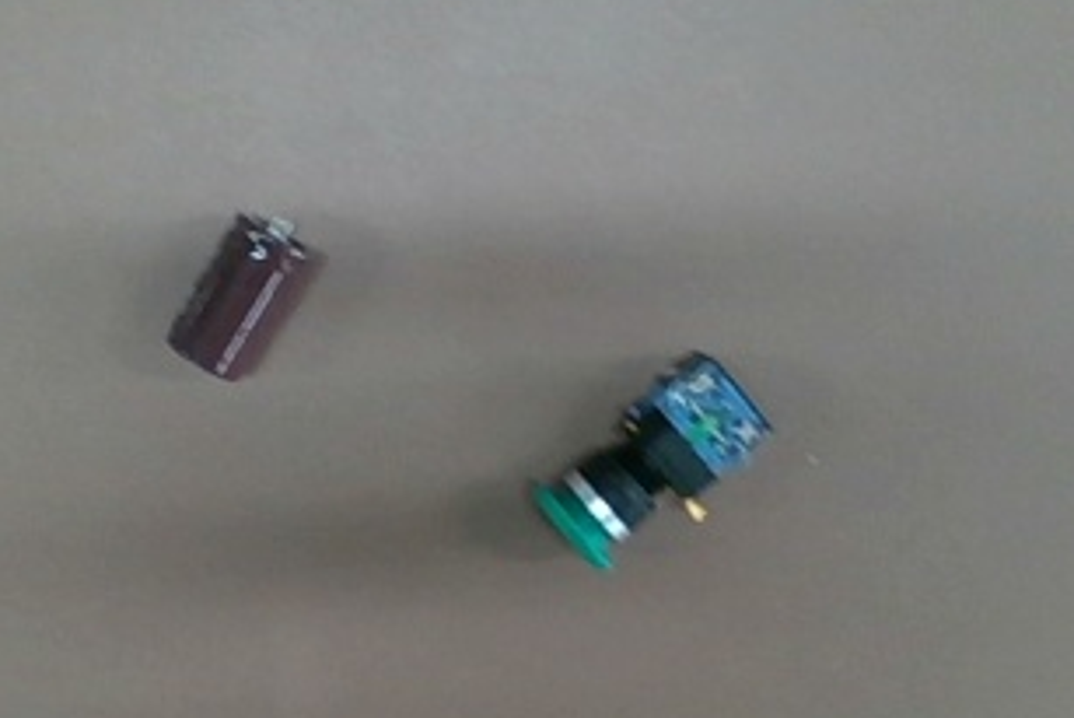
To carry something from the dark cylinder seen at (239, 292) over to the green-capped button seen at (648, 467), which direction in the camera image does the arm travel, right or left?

Right.

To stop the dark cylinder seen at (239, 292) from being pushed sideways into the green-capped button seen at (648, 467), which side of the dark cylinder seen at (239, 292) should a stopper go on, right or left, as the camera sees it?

Right.

